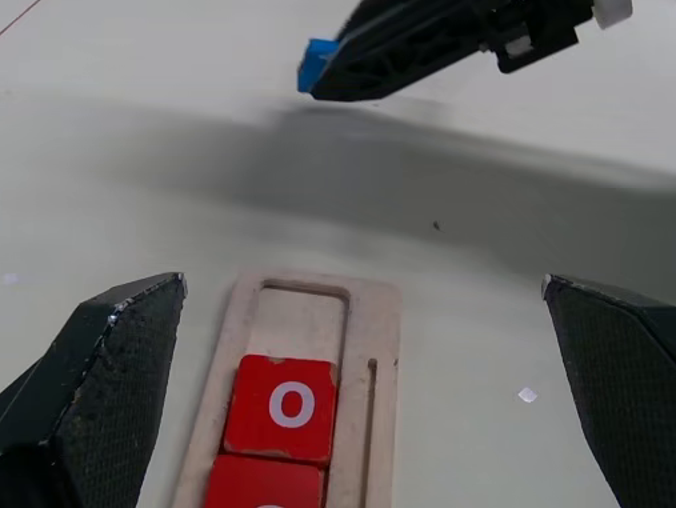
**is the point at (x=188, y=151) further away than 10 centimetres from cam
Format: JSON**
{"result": true}

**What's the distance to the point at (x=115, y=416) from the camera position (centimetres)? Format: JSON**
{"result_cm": 7.0}

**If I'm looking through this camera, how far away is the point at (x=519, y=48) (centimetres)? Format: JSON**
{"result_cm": 18.4}

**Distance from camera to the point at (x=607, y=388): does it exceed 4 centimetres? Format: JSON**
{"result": true}

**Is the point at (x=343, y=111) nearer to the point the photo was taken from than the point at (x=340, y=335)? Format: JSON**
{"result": false}

